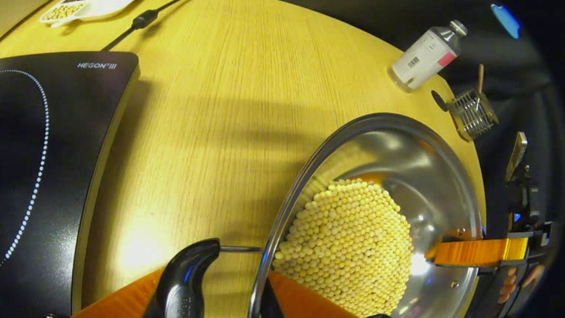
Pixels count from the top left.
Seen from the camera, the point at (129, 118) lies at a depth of 168 mm.
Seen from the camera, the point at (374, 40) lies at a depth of 397 mm.
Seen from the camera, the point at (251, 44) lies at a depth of 262 mm.
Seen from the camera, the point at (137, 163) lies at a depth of 157 mm.
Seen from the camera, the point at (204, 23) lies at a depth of 255 mm.
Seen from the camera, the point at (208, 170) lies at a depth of 178 mm.
